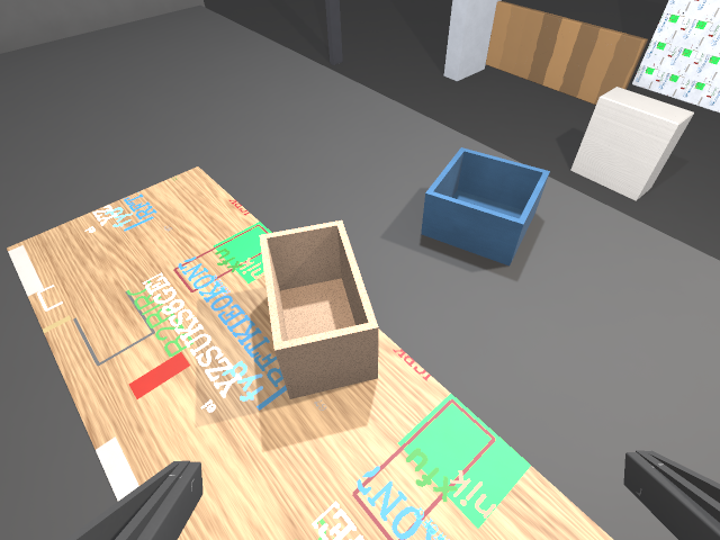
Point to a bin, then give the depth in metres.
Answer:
(318, 309), 0.445 metres

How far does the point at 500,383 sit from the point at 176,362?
0.30 m

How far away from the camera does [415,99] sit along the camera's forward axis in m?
2.41

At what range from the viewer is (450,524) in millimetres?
312

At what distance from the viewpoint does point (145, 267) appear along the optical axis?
0.50 m

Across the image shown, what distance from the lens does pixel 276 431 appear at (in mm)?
362

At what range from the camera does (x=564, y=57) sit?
2.31 metres

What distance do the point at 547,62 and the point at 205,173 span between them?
2.41 m

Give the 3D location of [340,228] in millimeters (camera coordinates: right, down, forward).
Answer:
(-19, -40, 414)

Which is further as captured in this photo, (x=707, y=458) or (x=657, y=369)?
(x=657, y=369)

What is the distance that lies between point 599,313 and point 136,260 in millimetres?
516

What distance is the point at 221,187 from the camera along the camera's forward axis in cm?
60.0

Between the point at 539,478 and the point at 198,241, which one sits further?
the point at 198,241

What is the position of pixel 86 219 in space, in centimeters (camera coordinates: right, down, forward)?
(-35.8, -6.5, 55.9)

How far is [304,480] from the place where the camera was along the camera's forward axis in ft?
1.10

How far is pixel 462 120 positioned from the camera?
7.318 ft

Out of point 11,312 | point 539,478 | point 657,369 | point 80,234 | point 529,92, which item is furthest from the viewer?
point 529,92

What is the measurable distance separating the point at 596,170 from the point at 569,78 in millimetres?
837
